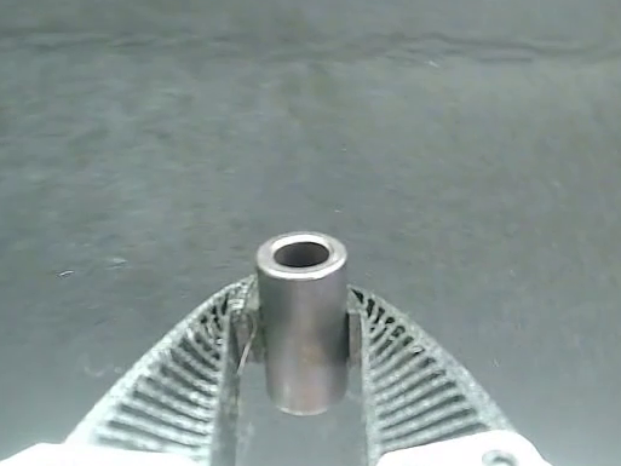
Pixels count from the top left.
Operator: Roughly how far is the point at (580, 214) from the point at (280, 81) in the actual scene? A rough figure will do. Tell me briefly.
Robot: Best guess: 0.19 m.
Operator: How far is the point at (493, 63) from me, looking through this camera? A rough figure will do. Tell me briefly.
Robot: Roughly 0.31 m.
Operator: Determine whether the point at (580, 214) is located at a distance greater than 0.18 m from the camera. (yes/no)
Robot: yes
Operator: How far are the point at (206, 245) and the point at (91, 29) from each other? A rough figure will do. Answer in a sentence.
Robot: They're about 0.12 m apart.
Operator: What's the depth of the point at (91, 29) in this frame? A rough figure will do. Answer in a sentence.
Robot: It's 0.26 m away.
